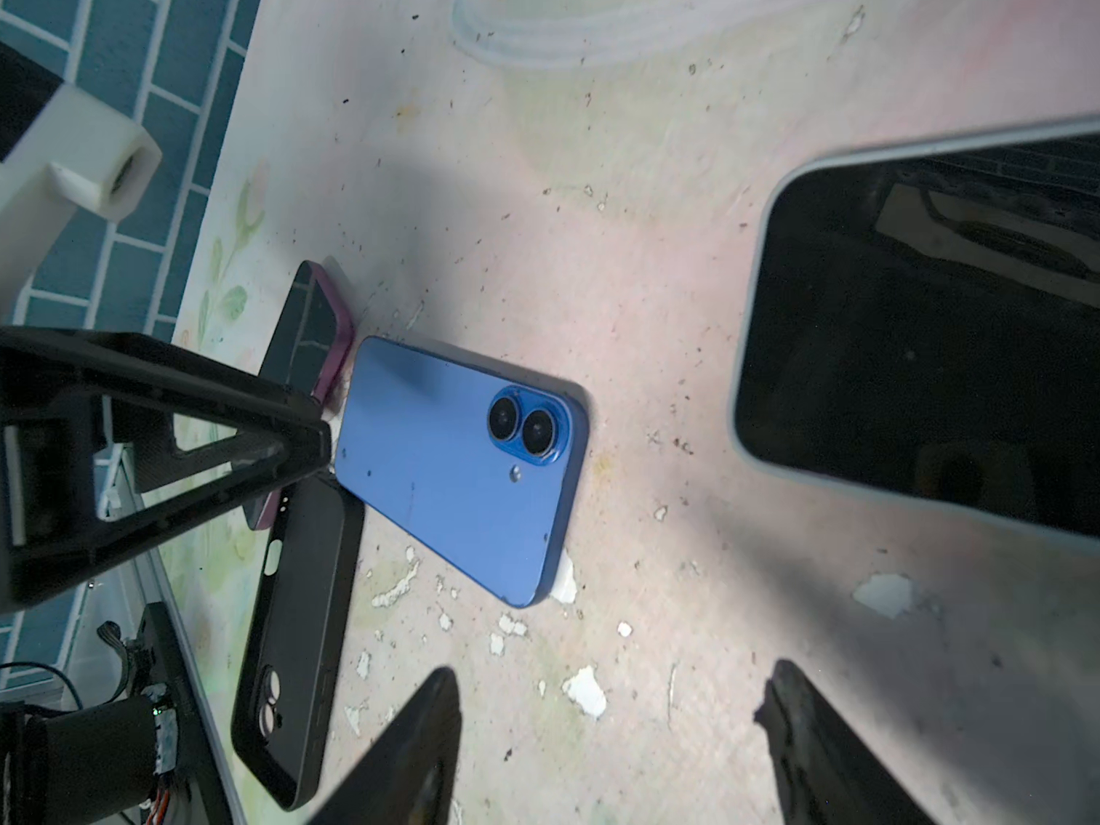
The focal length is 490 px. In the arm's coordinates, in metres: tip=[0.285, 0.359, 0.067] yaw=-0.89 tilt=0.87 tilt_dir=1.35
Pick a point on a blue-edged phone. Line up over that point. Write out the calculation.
Blue-edged phone: pixel (460, 448)
Where the gripper would land: (600, 691)
Error right in the image ≈ -0.098 m
Error up in the image ≈ 0.054 m
Image right, in the arm's axes = (cos(yaw), sin(yaw)) = (cos(-0.89), sin(-0.89)) = (0.629, -0.777)
Image up, in the arm's axes = (-sin(yaw), cos(yaw)) = (0.777, 0.629)
Move = error right × image right + error up × image up = -0.098 × (0.629, -0.777) + 0.054 × (0.777, 0.629) = (-0.020, 0.110) m
New position = tip + move = (0.285, 0.359) + (-0.020, 0.110) = (0.265, 0.469) m
Length of the move = √((-0.020)² + 0.110²) = 0.112 m
Lined up before the move (within 0.02 m)? 0.112 ≥ 0.02, so no
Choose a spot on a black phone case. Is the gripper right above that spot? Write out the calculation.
Black phone case: pixel (305, 593)
Where the gripper would land: (600, 691)
Error right in the image ≈ -0.222 m
Error up in the image ≈ -0.008 m (measured parallel to the ground, though from here the point appears above the landing spot)
Image right, in the arm's axes = (cos(yaw), sin(yaw)) = (cos(-0.89), sin(-0.89)) = (0.629, -0.777)
Image up, in the arm's axes = (-sin(yaw), cos(yaw)) = (0.777, 0.629)
Move = error right × image right + error up × image up = -0.222 × (0.629, -0.777) + (-0.008) × (0.777, 0.629) = (-0.146, 0.167) m
New position = tip + move = (0.285, 0.359) + (-0.146, 0.167) = (0.139, 0.526) m
Length of the move = √((-0.146)² + 0.167²) = 0.222 m
Lined up (within 0.02 m)? 0.222 ≥ 0.02, so no
